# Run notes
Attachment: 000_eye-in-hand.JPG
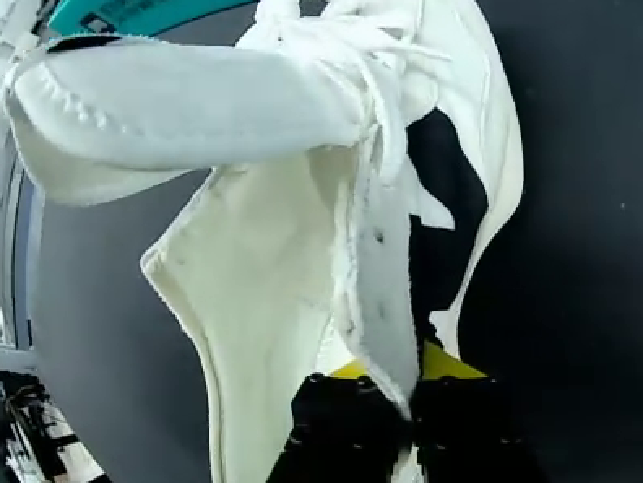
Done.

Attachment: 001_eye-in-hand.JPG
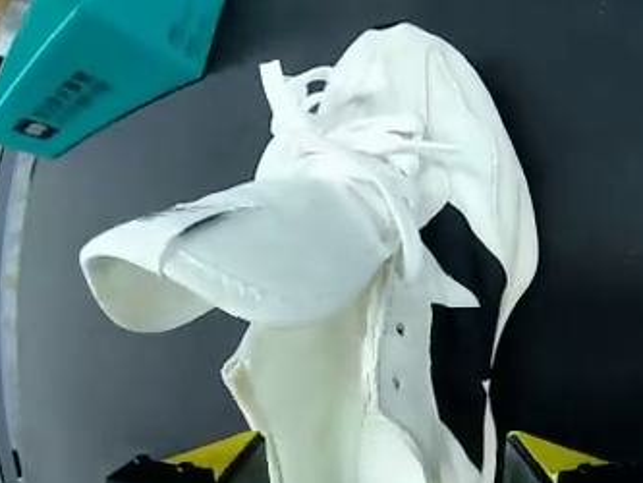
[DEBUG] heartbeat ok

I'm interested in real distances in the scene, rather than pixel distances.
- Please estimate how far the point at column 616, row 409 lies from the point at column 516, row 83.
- 18.5 cm.
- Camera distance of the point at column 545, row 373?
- 17.1 cm.
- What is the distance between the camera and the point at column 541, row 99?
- 19.2 cm.
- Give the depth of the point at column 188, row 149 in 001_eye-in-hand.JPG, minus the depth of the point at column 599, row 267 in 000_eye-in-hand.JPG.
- 19.1 cm.
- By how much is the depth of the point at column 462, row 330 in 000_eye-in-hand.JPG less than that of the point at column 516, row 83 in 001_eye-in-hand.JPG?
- 2.7 cm.
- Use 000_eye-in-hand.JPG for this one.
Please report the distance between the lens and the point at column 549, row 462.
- 14.1 cm.
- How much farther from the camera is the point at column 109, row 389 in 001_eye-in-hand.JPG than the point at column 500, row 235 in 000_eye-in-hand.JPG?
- 19.4 cm.
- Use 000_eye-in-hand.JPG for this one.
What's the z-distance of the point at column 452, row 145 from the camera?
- 18.0 cm.
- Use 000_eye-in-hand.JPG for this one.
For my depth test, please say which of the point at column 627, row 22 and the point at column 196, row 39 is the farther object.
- The point at column 196, row 39.
